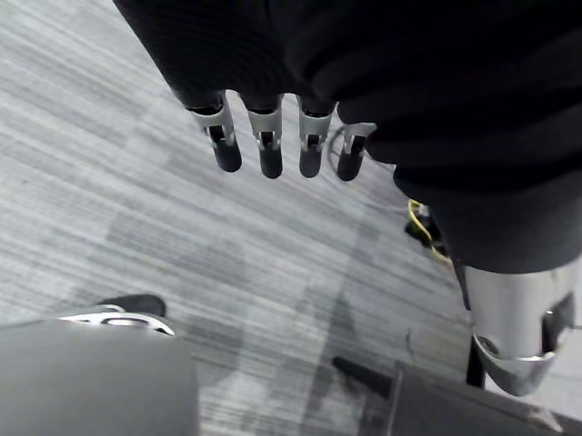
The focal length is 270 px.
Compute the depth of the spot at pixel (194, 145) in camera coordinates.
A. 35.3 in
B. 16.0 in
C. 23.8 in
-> C. 23.8 in
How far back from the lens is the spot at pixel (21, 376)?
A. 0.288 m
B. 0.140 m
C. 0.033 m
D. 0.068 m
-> B. 0.140 m
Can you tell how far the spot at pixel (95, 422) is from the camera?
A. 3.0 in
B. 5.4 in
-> B. 5.4 in
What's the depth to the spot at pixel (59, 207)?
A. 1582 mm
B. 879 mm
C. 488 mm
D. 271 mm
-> C. 488 mm
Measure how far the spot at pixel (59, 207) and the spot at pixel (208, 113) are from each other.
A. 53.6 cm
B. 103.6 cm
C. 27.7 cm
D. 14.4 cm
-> A. 53.6 cm
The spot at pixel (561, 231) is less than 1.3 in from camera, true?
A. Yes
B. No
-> B. No
